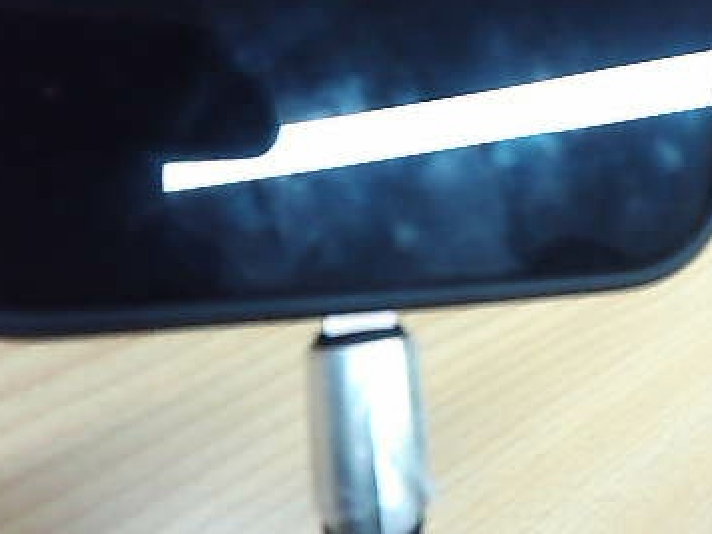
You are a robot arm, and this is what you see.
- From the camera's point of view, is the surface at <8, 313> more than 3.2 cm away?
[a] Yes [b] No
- [a] Yes
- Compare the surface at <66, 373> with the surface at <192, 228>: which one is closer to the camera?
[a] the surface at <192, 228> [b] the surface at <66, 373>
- [a] the surface at <192, 228>
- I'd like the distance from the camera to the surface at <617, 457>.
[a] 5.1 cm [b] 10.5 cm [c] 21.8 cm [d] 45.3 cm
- [c] 21.8 cm
